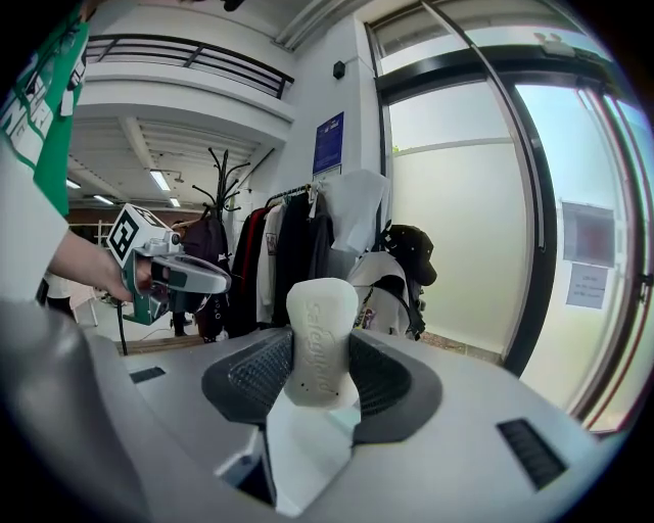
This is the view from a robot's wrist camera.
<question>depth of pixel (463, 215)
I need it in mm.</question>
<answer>721 millimeters.</answer>
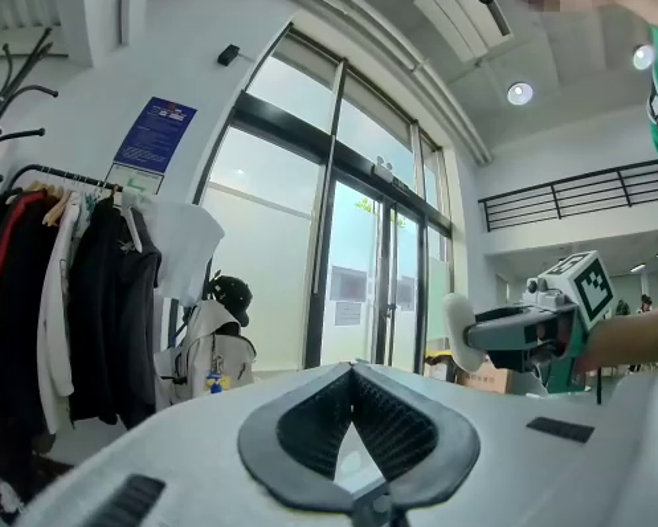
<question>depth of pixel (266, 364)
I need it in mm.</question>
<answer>1361 millimeters.</answer>
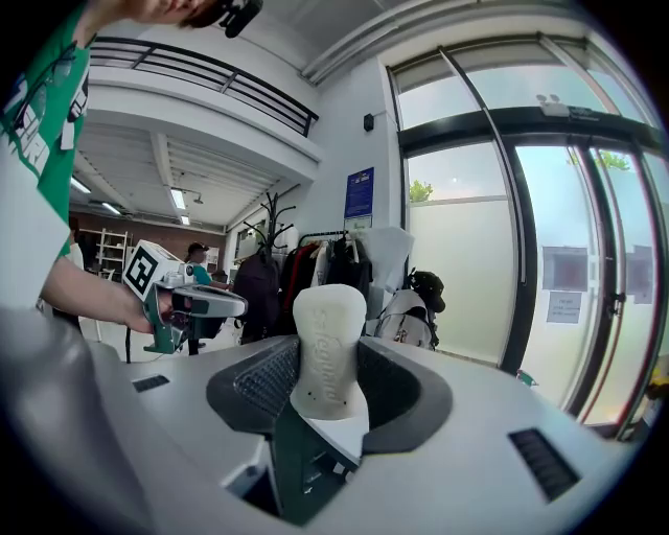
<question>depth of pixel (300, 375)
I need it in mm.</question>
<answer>93 millimeters.</answer>
